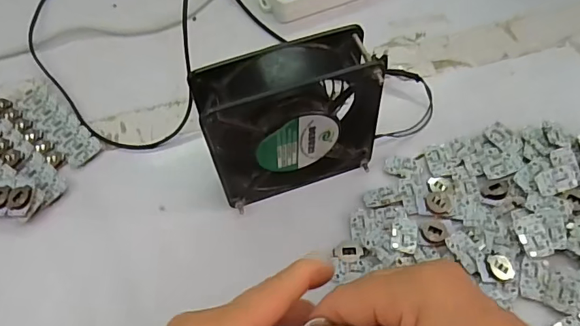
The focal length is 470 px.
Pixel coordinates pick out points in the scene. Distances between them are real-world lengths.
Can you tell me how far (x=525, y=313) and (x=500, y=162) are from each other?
115 mm

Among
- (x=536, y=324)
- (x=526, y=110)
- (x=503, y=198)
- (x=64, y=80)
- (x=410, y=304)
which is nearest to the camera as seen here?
(x=410, y=304)

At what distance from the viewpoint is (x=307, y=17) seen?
1.580 feet

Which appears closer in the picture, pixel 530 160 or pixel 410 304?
pixel 410 304

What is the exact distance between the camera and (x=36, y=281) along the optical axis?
1.165ft

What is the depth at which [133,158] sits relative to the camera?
0.408m

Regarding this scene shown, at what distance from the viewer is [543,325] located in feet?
1.020

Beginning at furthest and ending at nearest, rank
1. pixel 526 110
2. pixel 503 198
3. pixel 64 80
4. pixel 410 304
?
pixel 64 80, pixel 526 110, pixel 503 198, pixel 410 304

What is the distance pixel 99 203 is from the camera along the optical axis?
0.386 meters

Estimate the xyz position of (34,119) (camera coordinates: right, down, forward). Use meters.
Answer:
(-0.232, -0.040, 0.432)

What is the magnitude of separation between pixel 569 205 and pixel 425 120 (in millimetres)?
126

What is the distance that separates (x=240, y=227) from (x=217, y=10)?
0.254 meters

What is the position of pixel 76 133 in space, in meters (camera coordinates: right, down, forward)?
(-0.189, -0.026, 0.418)

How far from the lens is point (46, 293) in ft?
1.144

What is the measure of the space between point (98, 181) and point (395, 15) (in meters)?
0.325

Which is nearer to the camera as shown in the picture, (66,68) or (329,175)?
(329,175)

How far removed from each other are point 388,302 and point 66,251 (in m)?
0.268

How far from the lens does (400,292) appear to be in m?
0.205

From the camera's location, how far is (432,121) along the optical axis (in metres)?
0.404

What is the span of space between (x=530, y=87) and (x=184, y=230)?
32.1 centimetres

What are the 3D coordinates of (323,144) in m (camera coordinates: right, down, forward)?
(0.024, -0.013, 0.342)

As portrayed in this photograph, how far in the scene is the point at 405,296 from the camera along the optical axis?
0.203m

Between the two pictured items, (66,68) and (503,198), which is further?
(66,68)
